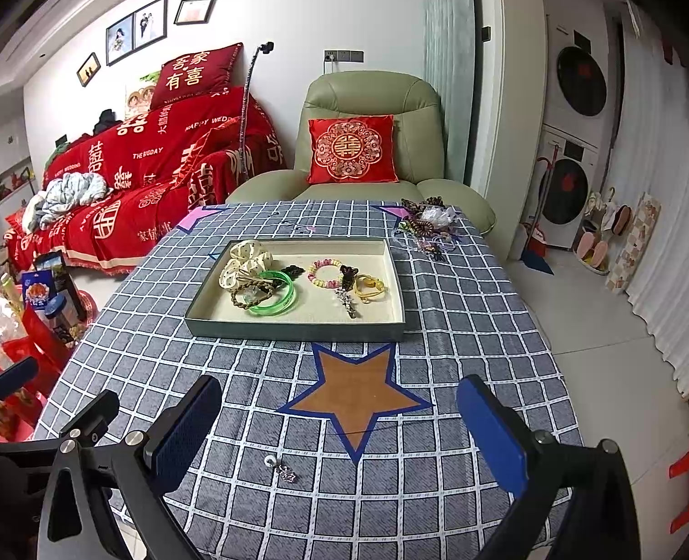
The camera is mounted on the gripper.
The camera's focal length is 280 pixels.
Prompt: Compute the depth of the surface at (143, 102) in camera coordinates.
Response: about 1.366 m

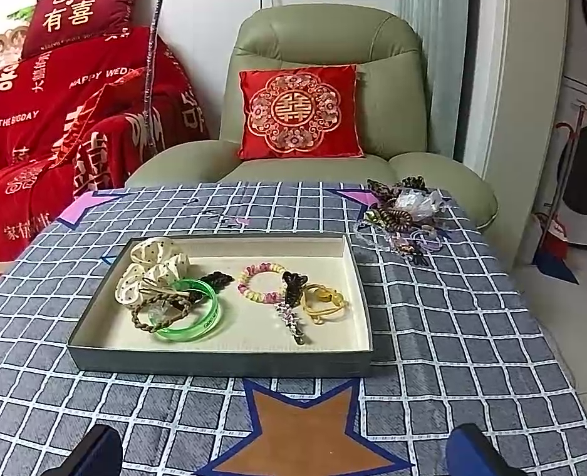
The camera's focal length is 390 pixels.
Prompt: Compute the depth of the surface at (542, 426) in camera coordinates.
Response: about 0.271 m

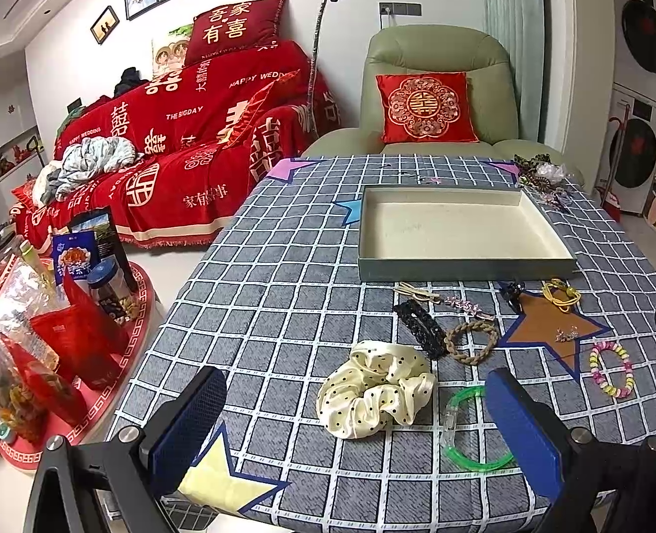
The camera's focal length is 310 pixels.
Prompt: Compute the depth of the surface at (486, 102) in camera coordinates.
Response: about 1.143 m

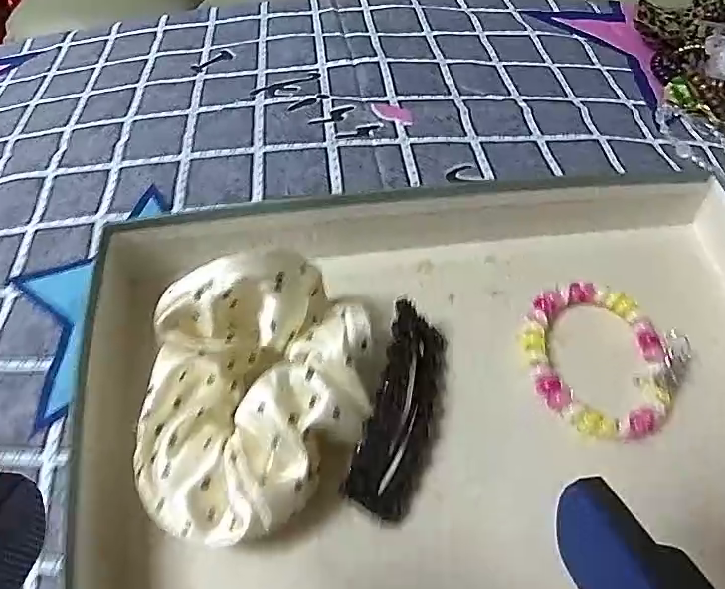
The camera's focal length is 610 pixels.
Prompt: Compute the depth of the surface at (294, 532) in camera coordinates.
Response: about 0.189 m

